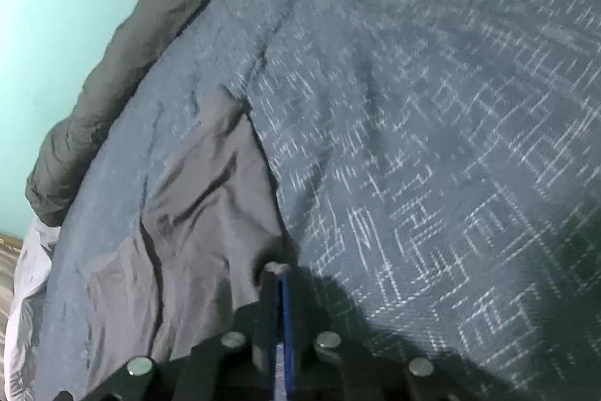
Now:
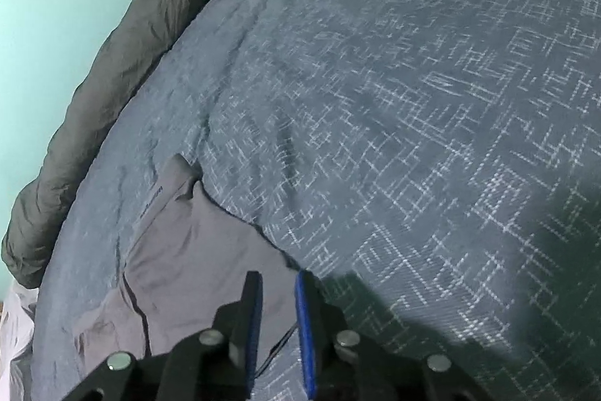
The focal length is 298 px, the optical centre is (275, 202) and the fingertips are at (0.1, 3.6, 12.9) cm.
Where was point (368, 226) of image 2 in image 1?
[486, 184]
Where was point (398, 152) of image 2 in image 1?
[523, 100]
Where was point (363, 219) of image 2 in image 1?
[477, 174]
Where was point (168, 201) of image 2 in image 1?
[204, 137]
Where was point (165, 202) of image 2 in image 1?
[199, 139]
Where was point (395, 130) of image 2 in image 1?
[514, 75]
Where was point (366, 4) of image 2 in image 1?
out of view
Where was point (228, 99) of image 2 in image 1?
[291, 30]
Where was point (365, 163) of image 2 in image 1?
[478, 106]
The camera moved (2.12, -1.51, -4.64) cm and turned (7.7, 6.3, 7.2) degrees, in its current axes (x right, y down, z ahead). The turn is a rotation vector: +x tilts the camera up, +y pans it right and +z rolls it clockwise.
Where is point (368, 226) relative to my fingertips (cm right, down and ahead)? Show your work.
In image 1: (486, 184)
Lens distortion: too large to triangulate
Depth ≈ 14.9 cm
Right of the camera ≈ 4.8 cm
Down from the camera ≈ 1.3 cm
Offset = (right, down, depth) - fingertips = (4.8, 1.3, 14.9) - (0.1, 3.6, 12.9) = (4.7, -2.3, 2.0) cm
Would the fingertips close on that exact spot? no
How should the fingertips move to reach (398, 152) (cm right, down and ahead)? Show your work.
In image 1: (523, 100)
Lens distortion: too large to triangulate
Depth ≈ 15.2 cm
Right of the camera ≈ 6.8 cm
Down from the camera ≈ -2.7 cm
Offset = (right, down, depth) - fingertips = (6.8, -2.7, 15.2) - (0.1, 3.6, 12.9) = (6.7, -6.3, 2.3) cm
Would the fingertips close on that exact spot? no
